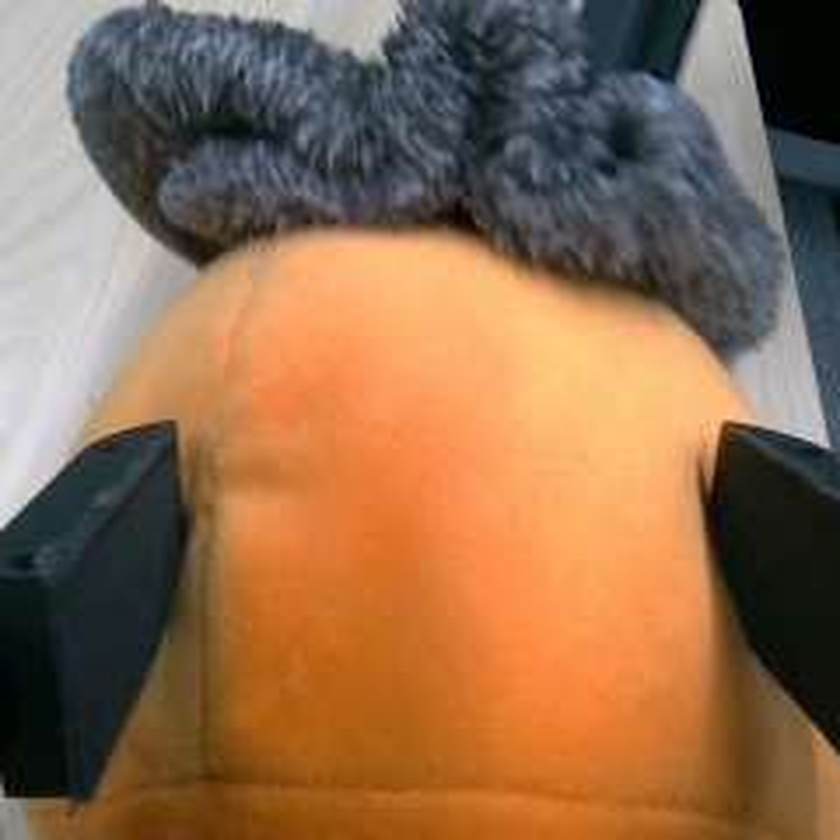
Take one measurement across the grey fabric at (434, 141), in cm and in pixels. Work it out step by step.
Actual size ~ 11.5 cm
Endpoints: (72, 79), (748, 196)
Size in pixels = sqrt((748 - 72)**2 + (196 - 79)**2) = 686 px
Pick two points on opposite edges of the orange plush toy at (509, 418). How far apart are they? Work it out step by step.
Actual size ~ 9.3 cm
Endpoints: (96, 418), (747, 418)
Size in pixels = 747 - 96 = 651 px
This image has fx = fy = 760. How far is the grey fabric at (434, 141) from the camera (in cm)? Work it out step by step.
Distance from the camera = focal length * actual size / size in pixels = 760 * 11.5 / 686 = 12.7 cm
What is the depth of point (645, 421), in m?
0.092
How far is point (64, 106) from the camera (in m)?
0.290
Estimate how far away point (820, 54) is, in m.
1.089
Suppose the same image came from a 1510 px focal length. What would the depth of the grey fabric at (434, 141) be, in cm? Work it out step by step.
Distance from the camera = focal length * actual size / size in pixels = 1510 * 11.5 / 686 = 25.3 cm
